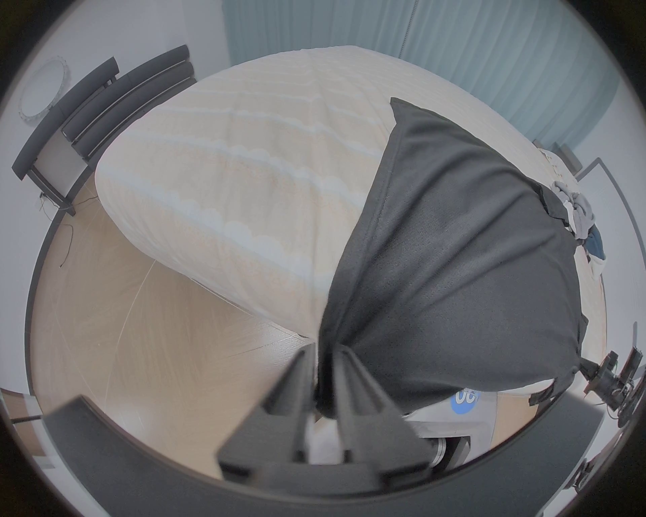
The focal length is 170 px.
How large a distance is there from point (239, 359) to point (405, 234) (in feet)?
1.790

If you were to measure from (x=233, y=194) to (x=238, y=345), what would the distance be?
1.580 ft

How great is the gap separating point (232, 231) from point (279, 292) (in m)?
0.062

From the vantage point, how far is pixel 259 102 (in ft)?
0.650

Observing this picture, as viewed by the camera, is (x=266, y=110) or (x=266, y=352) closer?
(x=266, y=110)

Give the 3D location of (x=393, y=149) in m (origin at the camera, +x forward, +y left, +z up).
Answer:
(0.165, -0.078, 0.121)

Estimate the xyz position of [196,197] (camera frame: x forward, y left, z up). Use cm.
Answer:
(13.3, 11.5, 5.6)

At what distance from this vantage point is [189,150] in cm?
15.0

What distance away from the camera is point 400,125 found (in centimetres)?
18.1

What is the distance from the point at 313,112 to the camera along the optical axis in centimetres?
19.1

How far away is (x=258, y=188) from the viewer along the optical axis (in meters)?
0.139

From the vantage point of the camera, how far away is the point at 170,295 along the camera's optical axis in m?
0.484

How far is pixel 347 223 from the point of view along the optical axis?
5.38 inches

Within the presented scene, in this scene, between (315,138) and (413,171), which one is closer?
(413,171)

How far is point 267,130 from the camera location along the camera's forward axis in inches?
6.66

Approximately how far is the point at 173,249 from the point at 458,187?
0.308 m

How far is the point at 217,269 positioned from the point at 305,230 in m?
0.087

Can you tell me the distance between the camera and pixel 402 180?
0.461 feet

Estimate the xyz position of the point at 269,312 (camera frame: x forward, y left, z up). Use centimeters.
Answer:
(15.5, 4.9, -5.0)

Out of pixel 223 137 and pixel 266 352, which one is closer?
pixel 223 137

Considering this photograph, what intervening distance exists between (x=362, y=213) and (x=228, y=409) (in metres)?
0.644

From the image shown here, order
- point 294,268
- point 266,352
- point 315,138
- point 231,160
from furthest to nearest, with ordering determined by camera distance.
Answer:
point 266,352, point 315,138, point 231,160, point 294,268

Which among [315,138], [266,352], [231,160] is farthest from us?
[266,352]
